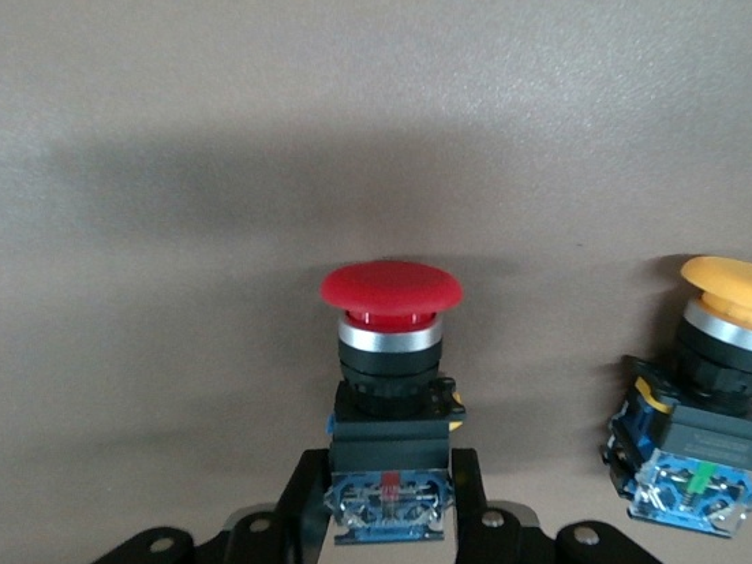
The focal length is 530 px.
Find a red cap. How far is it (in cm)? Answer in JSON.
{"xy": [385, 295], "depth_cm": 14.0}
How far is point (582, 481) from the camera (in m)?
0.184
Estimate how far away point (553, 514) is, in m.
0.188
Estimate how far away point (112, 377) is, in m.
0.174
